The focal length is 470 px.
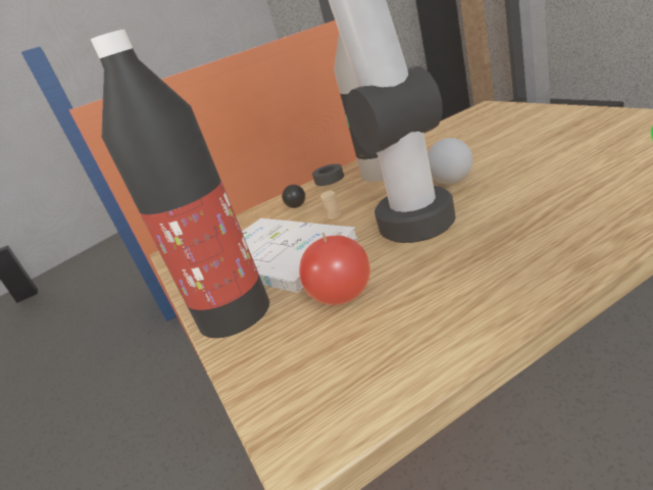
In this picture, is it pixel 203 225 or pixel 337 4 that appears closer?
pixel 203 225

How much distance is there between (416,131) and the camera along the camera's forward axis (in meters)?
0.54

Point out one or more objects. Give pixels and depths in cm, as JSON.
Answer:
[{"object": "ball", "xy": [450, 160], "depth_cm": 65.8}, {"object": "cylinder", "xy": [331, 204], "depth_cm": 69.5}, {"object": "bottle", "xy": [178, 192], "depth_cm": 43.9}]

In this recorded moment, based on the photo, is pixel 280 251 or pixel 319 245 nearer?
pixel 319 245

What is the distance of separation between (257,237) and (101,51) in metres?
0.33

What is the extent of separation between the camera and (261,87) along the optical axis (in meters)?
1.11

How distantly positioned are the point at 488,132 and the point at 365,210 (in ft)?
1.04

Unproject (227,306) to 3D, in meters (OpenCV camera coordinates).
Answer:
(-0.105, 0.065, 0.498)

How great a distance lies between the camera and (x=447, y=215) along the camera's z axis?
574 millimetres

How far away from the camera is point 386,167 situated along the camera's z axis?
0.56 meters

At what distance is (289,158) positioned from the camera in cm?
120.0

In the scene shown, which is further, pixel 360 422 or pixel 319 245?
pixel 319 245

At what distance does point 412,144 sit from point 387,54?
102 millimetres

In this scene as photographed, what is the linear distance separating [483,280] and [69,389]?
198.2cm

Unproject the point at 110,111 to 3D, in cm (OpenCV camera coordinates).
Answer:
(-19.0, -11.7, 41.5)

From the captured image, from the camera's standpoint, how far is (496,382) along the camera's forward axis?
15.27 inches

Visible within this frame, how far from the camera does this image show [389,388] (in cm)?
38.6

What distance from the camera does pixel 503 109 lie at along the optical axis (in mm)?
941
